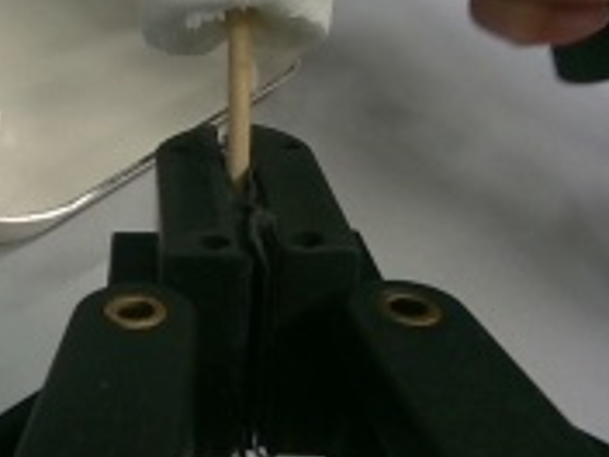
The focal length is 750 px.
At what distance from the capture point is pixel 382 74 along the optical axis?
297 millimetres

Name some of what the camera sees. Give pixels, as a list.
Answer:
- wooden skewer [237,81]

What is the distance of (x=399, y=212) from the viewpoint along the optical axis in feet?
0.822

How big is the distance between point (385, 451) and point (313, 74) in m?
0.222

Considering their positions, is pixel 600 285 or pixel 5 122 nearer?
pixel 5 122

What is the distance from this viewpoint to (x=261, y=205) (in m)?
0.092

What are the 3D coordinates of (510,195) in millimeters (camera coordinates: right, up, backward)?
(70, 12, -283)

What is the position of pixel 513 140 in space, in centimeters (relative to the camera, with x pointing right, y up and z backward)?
(7.8, 3.5, -30.6)

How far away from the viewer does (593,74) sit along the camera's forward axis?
23.0cm

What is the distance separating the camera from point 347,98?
0.277 meters

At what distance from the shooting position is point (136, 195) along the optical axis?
0.676 feet

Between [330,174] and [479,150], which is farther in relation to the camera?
[479,150]

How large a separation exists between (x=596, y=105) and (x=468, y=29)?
63 millimetres

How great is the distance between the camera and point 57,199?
0.627ft

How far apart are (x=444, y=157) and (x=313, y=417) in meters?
0.205

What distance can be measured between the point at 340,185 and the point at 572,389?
87 mm

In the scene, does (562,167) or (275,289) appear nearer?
(275,289)

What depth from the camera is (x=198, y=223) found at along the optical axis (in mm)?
86
